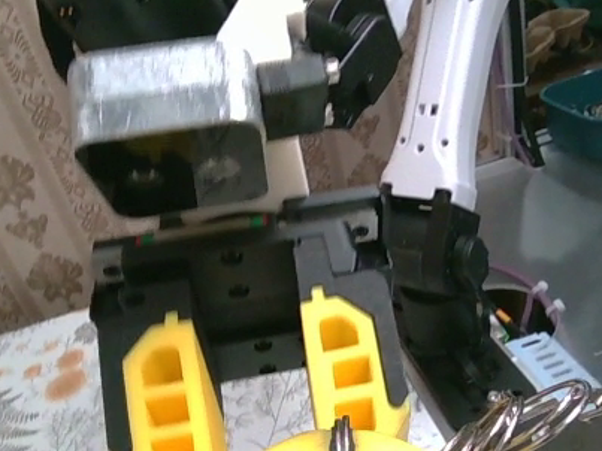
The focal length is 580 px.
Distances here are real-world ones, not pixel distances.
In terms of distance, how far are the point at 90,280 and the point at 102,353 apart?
62.6 cm

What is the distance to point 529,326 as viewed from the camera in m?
0.508

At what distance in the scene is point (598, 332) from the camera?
478mm

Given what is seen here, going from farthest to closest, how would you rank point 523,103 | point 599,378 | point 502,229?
point 523,103
point 502,229
point 599,378

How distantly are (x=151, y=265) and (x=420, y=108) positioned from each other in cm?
30.8

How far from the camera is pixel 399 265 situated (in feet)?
1.415

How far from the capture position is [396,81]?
2.397ft

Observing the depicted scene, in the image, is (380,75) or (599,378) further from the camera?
(599,378)

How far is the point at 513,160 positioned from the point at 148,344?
712 millimetres

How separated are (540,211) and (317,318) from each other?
57.0 centimetres

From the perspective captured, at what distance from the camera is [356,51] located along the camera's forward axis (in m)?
0.260

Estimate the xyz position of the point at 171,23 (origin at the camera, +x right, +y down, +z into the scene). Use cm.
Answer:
(-4.4, -6.8, 20.2)

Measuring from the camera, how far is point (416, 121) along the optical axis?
43.3 cm

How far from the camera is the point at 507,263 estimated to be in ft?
1.938

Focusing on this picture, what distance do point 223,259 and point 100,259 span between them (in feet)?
0.127

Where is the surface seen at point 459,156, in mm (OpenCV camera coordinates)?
(115, -50, 419)

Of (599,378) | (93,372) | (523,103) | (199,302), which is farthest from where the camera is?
(523,103)

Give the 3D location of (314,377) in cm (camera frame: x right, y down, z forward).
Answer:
(0.4, 4.1, 15.4)

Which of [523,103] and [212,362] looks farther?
[523,103]

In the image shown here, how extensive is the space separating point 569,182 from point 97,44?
2.085 ft

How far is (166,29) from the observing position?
20.2 centimetres

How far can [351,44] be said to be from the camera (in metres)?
0.259

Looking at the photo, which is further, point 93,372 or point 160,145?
point 93,372
